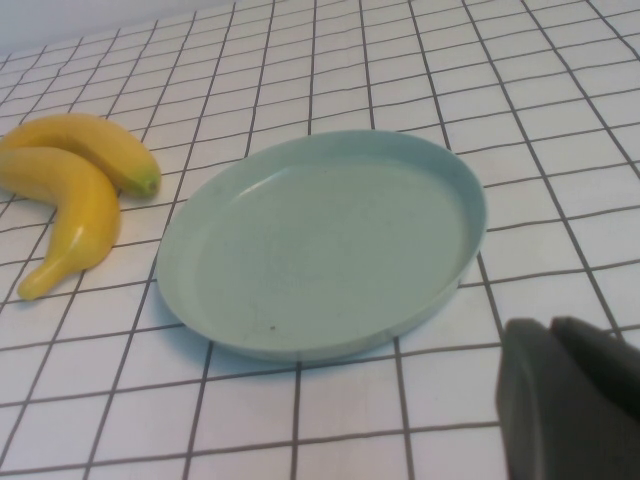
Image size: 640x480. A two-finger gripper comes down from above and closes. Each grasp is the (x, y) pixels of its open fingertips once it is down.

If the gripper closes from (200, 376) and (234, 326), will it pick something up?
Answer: Yes

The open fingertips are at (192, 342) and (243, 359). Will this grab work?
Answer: No

